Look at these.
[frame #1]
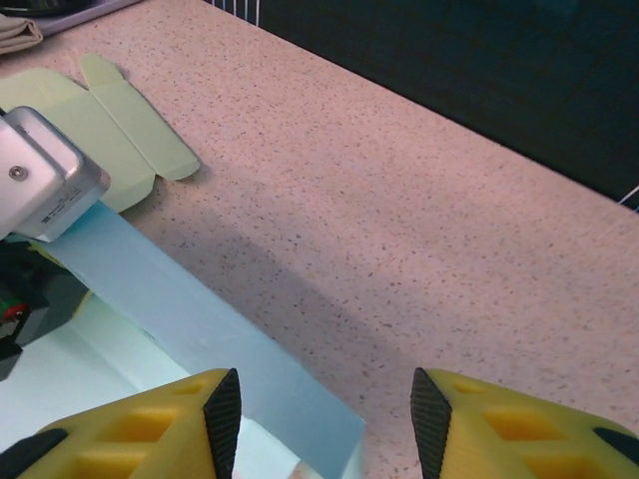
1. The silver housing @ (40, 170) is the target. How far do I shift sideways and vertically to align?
That's 10.9 cm left and 3.2 cm up.
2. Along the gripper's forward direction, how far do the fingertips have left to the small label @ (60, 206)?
Around 8.3 cm to go.
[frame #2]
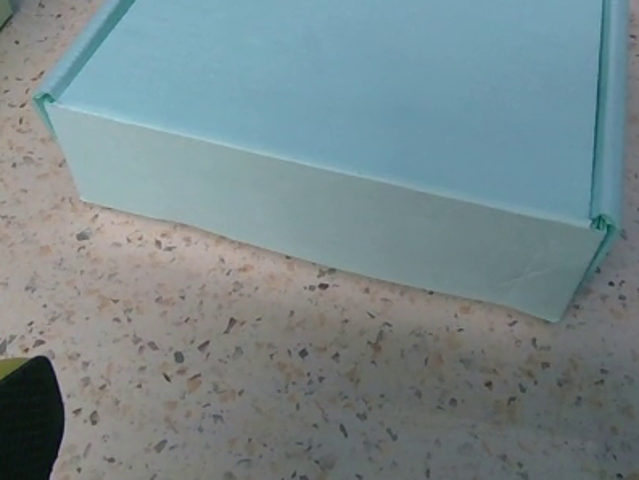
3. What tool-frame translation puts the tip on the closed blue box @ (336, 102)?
Move 0.7 cm left, 1.1 cm up and 8.8 cm forward.
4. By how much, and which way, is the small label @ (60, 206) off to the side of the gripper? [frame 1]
My estimate is 11.1 cm left.
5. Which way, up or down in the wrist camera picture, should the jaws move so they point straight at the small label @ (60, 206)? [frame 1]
Camera frame says up.
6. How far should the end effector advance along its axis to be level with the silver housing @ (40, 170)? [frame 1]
7.7 cm forward.
